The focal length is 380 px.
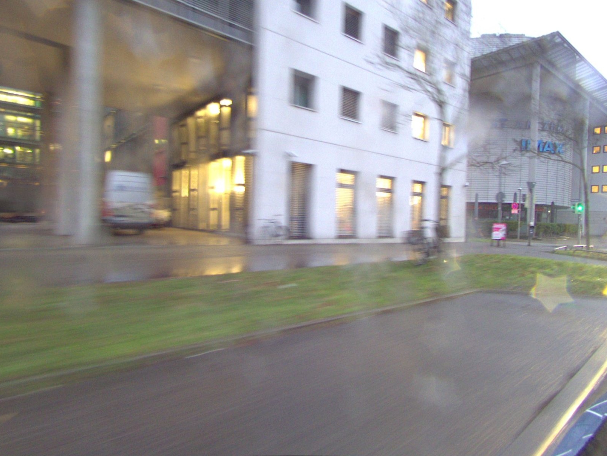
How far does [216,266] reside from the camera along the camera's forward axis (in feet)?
25.7

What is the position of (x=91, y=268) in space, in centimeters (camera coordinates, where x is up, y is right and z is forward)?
(-73, -399, 702)

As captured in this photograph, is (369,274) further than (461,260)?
No

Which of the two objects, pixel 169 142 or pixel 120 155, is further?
pixel 120 155

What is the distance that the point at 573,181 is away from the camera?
48.5 meters

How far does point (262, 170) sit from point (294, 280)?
7536mm

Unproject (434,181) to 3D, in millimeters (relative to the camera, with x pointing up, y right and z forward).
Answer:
(2431, 7163, 20799)

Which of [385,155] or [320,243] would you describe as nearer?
[320,243]

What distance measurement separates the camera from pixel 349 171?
670 inches

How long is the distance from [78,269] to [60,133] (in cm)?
1006

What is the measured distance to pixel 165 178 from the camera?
25222 millimetres

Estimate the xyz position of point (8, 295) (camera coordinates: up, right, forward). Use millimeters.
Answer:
(-825, -3776, 4756)

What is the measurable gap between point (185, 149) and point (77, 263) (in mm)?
16455

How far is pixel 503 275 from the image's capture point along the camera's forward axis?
357 inches

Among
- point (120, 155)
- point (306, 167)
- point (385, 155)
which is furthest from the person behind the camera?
point (120, 155)

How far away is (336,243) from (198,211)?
953cm

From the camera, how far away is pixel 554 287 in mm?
8288

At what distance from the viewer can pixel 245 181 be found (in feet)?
57.6

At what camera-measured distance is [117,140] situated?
36.1 metres

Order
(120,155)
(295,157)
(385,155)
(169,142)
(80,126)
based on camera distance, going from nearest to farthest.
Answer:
(80,126)
(295,157)
(385,155)
(169,142)
(120,155)

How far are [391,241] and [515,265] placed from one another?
8.21 meters

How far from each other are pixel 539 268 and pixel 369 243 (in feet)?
23.7

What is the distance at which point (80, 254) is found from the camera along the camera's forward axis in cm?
874
